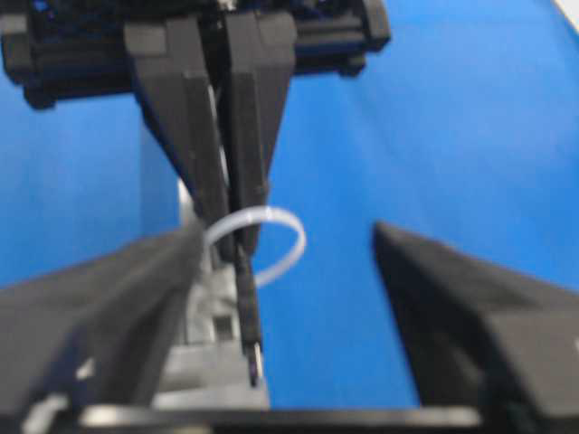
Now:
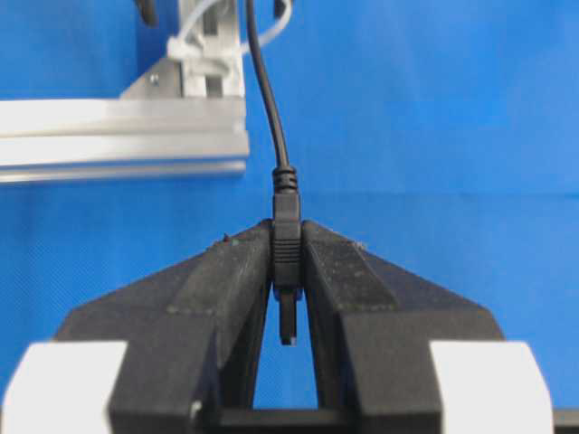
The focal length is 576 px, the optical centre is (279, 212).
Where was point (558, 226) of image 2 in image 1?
out of view
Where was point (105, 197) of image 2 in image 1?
out of view
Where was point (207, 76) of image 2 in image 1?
[215, 317]
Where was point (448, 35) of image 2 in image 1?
[491, 235]
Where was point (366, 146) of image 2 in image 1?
hidden
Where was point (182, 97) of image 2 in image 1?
[187, 344]
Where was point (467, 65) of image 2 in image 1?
[521, 265]
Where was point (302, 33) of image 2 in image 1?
[325, 252]
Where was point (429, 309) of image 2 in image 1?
on the gripper
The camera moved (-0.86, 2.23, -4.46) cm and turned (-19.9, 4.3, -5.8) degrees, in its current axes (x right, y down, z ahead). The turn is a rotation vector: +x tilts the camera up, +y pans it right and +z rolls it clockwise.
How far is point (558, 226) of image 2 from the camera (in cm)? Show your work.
In image 1: out of view, so can't triangulate
Depth by eye ≈ 30.7 cm
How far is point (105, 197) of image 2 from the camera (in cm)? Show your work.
In image 1: out of view, so can't triangulate
Depth by eye ≈ 27.1 cm
